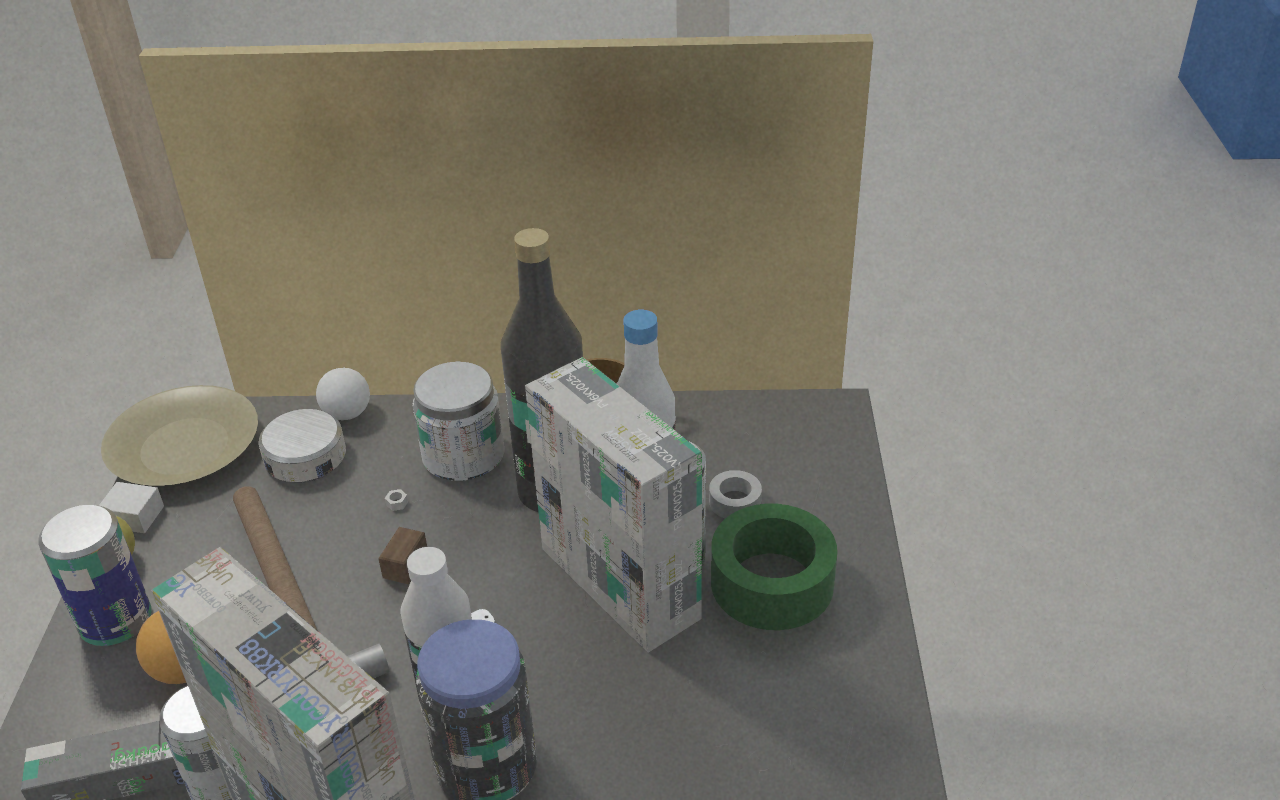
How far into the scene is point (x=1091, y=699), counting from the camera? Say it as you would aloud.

Two hundred twenty-one centimetres

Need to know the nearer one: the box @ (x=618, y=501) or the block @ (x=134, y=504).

The box

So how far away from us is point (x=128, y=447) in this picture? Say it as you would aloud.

One hundred forty centimetres

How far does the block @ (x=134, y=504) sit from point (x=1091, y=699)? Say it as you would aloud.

One hundred sixty centimetres

